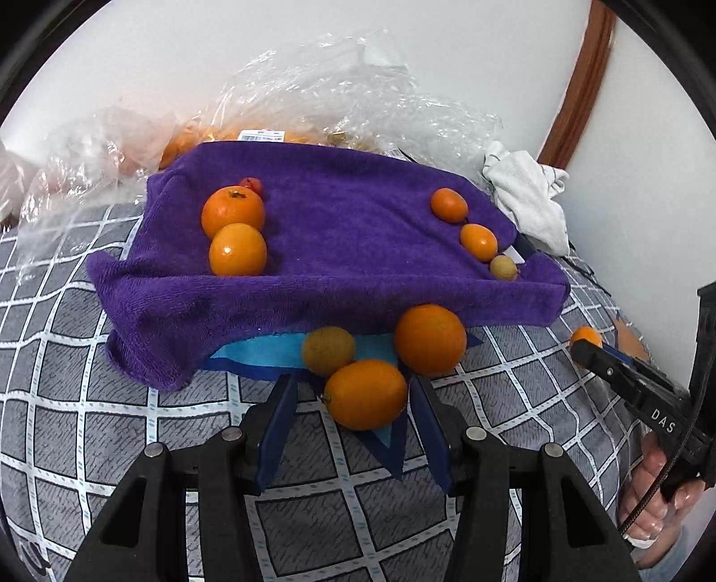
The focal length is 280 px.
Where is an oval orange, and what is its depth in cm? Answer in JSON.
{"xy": [365, 394], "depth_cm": 10.5}
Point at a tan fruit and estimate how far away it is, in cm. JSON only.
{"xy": [504, 267], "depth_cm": 21.0}
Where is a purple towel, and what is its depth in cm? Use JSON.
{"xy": [349, 233], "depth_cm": 21.0}
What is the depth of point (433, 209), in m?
0.27
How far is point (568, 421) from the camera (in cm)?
14.4
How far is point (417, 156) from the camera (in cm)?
32.5
